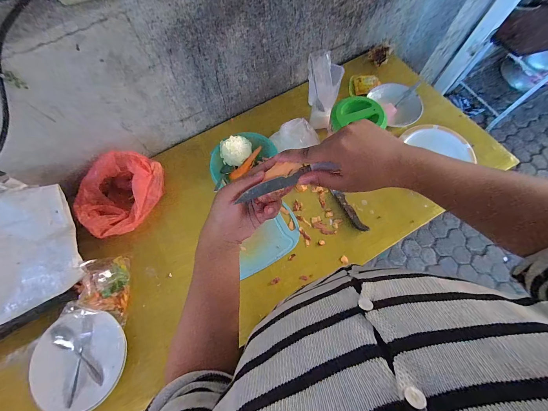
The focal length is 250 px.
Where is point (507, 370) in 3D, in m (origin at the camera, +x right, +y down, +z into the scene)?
(0.149, 0.106, 0.161)

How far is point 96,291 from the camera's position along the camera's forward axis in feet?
1.847

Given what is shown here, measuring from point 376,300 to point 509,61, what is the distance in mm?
1948

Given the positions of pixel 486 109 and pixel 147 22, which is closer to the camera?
pixel 147 22

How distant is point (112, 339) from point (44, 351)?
146 millimetres

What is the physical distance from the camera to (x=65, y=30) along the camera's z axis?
0.442 m

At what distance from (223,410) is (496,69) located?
2199mm

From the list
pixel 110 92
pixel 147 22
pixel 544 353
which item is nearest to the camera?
pixel 544 353

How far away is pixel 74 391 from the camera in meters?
0.537

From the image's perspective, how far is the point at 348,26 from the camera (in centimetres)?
79.3

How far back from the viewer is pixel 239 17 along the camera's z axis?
58.7cm

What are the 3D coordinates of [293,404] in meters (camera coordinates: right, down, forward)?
(0.014, 0.145, 0.182)

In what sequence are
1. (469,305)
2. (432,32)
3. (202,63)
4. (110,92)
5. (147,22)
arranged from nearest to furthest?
(469,305) < (147,22) < (110,92) < (202,63) < (432,32)

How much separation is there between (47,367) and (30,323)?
0.156 m

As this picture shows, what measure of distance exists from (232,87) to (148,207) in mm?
422

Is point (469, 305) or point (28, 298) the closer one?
point (469, 305)

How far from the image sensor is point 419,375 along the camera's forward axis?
173 mm

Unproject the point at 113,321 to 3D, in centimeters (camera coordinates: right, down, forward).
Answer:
(-36.7, 26.5, 57.2)

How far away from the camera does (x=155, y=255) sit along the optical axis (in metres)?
0.661

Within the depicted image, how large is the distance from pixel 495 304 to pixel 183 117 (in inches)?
30.55

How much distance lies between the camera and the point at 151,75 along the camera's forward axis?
1.926ft

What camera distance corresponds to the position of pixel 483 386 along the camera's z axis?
15.8 cm

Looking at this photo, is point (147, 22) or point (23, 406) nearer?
point (147, 22)
